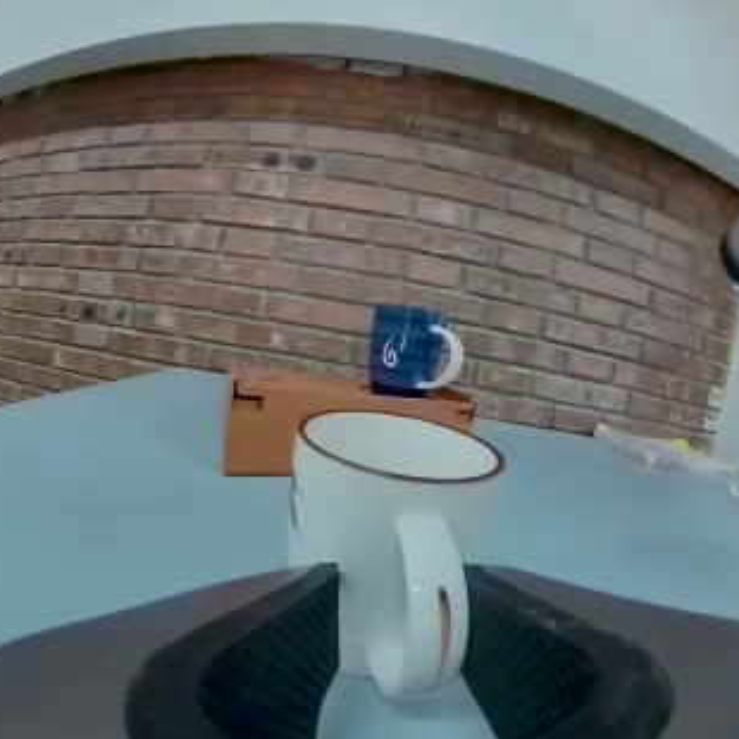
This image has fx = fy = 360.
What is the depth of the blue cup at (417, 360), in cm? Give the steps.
Physical span ≈ 8.1 cm
Edge pixels: (417, 308), (417, 394)
Span in pixels = 394 - 308 = 86 px
Distance from the camera = focal length * physical span / span in pixels = 360 * 8.1 / 86 = 33.9 cm
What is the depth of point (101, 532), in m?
0.167
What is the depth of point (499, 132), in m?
0.609
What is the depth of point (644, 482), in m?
0.432
